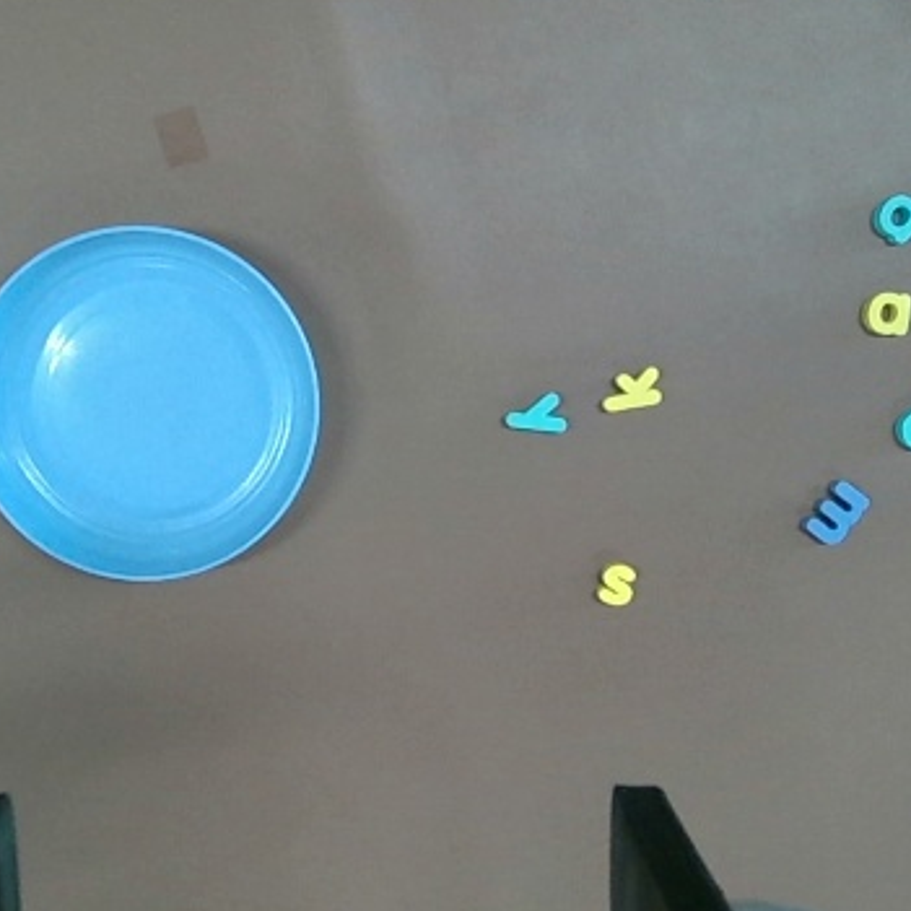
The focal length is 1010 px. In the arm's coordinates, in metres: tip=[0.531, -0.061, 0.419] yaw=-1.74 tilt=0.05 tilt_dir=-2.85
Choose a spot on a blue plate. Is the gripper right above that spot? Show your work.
Blue plate: pixel (141, 398)
Going straight down, the gripper lands at: (348, 439)
Offset right in the picture ≈ -0.118 m
Offset up in the picture ≈ 0.026 m
Picture right, in the arm's axes = (cos(yaw), sin(yaw)) = (cos(-1.74), sin(-1.74)) = (-0.168, -0.986)
Picture up, in the arm's axes = (-sin(yaw), cos(yaw)) = (0.986, -0.168)
Move = offset right × picture right + offset up × picture up = -0.118 × (-0.168, -0.986) + 0.026 × (0.986, -0.168) = (0.045, 0.112) m
New position = tip + move = (0.531, -0.061) + (0.045, 0.112) = (0.576, 0.051) m
Distance to move = √(0.045² + 0.112²) = 0.121 m
Lined up (within 0.02 m)? 0.121 ≥ 0.02, so no
